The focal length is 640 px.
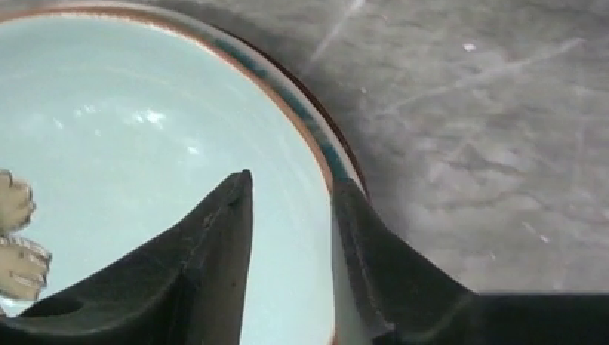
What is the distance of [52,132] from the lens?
25.3cm

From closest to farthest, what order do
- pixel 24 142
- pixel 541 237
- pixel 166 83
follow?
pixel 166 83 → pixel 24 142 → pixel 541 237

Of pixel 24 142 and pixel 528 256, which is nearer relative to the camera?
pixel 24 142

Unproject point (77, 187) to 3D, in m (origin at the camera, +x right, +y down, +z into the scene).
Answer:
(-0.092, 0.006, 0.263)

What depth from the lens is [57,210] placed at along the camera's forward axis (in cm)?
26.8

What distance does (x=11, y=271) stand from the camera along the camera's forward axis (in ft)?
0.914

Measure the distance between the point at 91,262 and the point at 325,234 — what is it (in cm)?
10.3

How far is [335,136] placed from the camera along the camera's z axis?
249 millimetres

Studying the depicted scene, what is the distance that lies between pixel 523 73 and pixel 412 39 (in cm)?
5.0

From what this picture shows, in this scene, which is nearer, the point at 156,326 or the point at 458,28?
the point at 156,326

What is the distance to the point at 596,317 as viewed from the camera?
0.110ft

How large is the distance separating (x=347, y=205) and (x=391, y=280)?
0.120 ft

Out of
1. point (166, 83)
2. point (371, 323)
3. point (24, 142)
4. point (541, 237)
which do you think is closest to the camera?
point (371, 323)

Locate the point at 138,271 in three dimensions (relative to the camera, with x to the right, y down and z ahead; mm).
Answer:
(-23, 13, 90)

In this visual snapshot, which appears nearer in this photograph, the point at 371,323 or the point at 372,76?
the point at 371,323

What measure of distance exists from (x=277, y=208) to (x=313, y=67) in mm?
66

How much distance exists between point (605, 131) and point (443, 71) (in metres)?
0.075

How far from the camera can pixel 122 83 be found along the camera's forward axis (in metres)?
0.239

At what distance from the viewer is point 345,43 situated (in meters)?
0.272

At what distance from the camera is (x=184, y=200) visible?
26.1 cm

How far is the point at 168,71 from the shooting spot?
0.760 ft

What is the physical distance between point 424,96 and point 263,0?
0.081 metres

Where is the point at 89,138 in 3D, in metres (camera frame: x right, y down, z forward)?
(-0.084, -0.014, 0.253)
